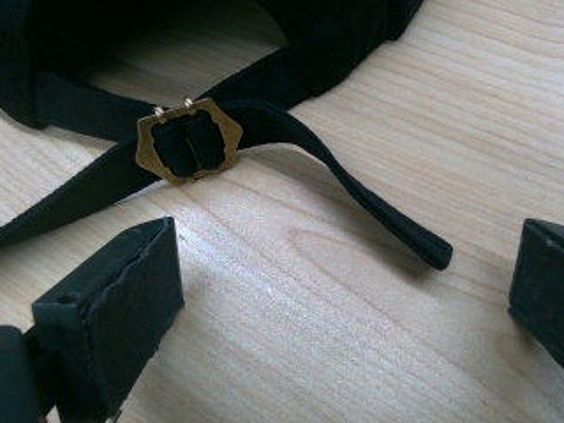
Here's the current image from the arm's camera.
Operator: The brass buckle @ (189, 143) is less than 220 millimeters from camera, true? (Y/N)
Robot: Y
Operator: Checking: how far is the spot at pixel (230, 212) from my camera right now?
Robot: 11.2 centimeters
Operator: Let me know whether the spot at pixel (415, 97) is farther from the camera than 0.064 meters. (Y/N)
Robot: Y
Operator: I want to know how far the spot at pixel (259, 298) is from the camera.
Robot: 9.9 centimeters
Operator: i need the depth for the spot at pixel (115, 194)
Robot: 11.3 centimeters
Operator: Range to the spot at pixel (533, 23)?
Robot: 14.4 centimeters
